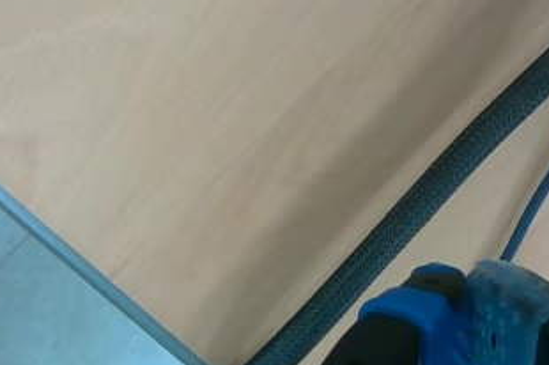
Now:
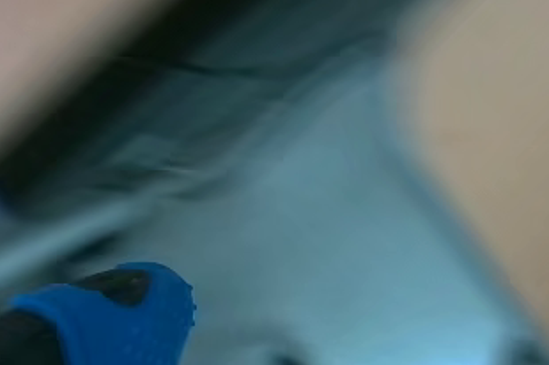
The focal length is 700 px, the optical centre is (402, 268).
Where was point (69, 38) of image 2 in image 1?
out of view
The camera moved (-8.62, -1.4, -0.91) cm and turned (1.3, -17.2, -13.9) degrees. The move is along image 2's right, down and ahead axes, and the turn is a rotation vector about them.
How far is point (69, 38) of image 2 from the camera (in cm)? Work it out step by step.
Match in image 1: out of view, so can't triangulate
Depth ~ 32.7 cm
